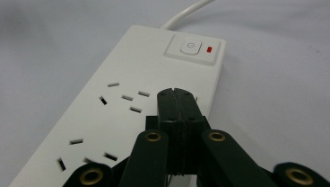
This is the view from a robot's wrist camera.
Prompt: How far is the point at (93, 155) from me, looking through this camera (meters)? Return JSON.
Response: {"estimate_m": 0.102}

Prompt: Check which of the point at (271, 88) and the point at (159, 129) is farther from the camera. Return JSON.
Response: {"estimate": "point at (271, 88)"}

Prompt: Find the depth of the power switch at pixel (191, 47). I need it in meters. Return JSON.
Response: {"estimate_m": 0.148}

